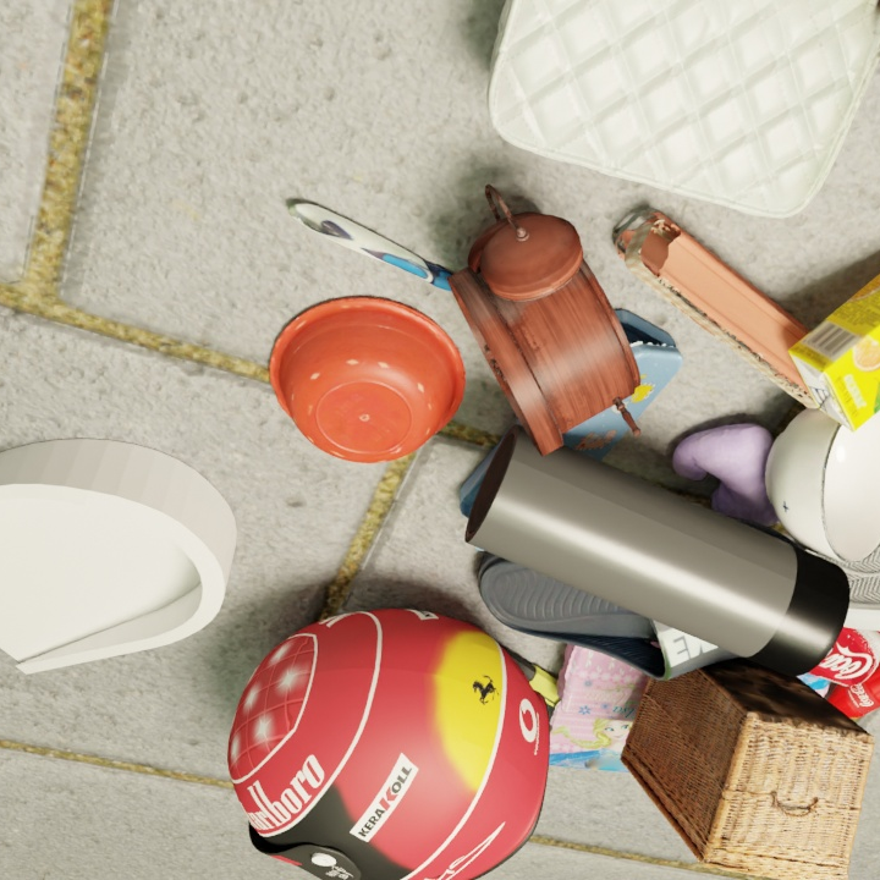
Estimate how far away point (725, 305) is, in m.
0.692
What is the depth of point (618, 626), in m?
0.786
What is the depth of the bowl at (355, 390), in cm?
73.9
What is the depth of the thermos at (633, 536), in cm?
73.4
